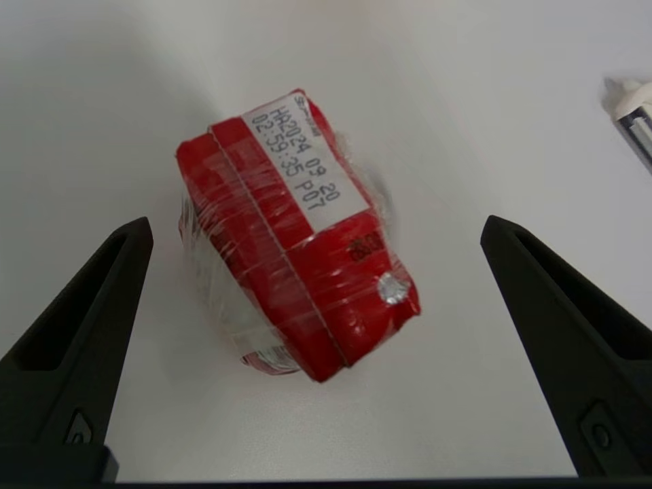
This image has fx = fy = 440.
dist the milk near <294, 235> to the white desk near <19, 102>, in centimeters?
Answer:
About 14.4 cm apart.
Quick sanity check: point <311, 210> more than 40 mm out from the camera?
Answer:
Yes
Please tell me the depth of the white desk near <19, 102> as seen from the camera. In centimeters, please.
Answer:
Roughly 15.2 cm from the viewpoint.
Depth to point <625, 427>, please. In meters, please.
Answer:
Its depth is about 0.075 m.
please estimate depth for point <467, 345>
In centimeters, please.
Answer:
Point <467, 345> sits about 17.1 cm away.
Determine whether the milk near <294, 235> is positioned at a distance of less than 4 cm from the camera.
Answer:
No
